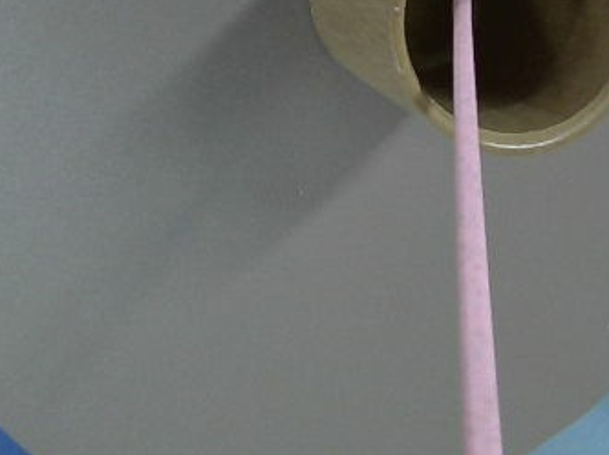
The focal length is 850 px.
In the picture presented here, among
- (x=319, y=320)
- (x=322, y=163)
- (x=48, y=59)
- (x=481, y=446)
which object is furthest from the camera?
(x=319, y=320)

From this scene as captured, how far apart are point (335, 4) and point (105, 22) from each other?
0.322 feet

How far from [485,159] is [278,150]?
98 millimetres

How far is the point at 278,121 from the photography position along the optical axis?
368mm

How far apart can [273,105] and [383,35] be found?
0.417 feet

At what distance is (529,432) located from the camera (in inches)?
17.43

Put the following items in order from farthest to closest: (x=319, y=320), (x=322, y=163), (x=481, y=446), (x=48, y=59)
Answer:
1. (x=319, y=320)
2. (x=322, y=163)
3. (x=48, y=59)
4. (x=481, y=446)

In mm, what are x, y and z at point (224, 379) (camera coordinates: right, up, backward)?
(-36, -69, -404)

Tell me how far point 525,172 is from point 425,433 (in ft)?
0.466

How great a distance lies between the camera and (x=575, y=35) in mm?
278

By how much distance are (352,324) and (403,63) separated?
0.193 meters

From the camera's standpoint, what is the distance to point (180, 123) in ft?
1.185

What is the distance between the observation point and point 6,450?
1.305 ft

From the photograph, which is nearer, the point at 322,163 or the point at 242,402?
the point at 322,163

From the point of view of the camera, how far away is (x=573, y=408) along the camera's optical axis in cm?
44.2

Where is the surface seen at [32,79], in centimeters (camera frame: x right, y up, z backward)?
(-10.7, 5.9, -34.7)

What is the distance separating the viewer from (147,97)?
356mm

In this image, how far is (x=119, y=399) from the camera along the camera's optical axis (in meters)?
0.399

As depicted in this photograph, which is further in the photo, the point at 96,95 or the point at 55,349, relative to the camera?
the point at 55,349

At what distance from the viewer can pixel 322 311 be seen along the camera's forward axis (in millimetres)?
401

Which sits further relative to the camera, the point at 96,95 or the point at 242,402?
the point at 242,402

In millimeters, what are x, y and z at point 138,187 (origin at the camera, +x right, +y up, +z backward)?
(-69, 17, -368)

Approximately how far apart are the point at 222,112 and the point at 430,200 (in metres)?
0.104
